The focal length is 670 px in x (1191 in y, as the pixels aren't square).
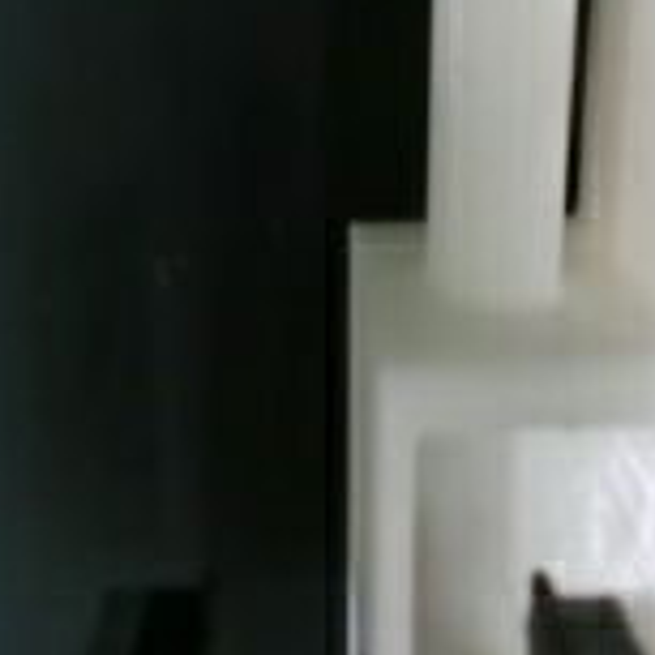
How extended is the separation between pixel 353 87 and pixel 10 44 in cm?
4.3

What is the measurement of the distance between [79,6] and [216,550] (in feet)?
0.149

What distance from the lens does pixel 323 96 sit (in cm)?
8.7

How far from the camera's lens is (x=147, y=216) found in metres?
0.089

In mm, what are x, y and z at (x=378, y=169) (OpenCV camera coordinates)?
(7, -12, 89)

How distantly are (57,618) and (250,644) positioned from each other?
28 mm

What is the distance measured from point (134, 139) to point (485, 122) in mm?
44

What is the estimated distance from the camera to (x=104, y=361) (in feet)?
0.301

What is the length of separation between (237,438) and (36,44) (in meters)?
0.039

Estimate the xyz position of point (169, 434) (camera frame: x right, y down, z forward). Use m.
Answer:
(-0.022, 0.008, 0.095)

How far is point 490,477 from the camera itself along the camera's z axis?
8.6 centimetres

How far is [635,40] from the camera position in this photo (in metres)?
0.078

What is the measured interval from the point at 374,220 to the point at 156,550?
0.041 metres

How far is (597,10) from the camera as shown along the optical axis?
0.263 ft

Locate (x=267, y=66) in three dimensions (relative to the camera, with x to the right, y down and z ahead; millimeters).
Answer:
(-8, -19, 86)

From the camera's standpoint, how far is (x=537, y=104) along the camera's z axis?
0.073 metres

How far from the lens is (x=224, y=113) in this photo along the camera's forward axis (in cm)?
8.7

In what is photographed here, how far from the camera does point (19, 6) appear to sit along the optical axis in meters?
0.083
